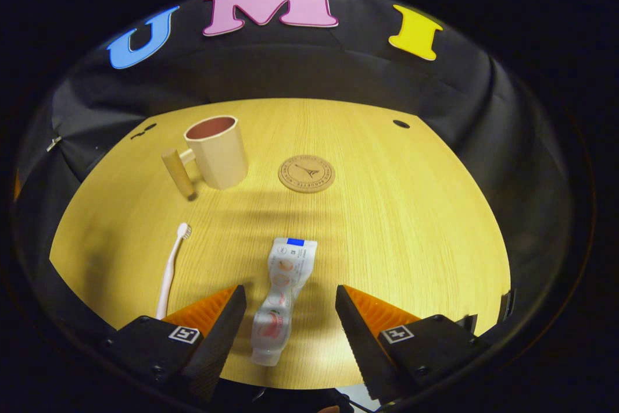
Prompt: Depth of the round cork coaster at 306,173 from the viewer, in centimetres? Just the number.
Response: 28.6

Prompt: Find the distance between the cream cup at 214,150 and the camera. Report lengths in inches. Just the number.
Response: 8.4

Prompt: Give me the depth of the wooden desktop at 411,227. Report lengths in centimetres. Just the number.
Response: 22.1

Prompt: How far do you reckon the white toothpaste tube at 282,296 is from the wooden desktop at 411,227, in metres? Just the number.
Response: 0.200

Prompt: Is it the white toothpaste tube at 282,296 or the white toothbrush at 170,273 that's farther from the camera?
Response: white toothbrush

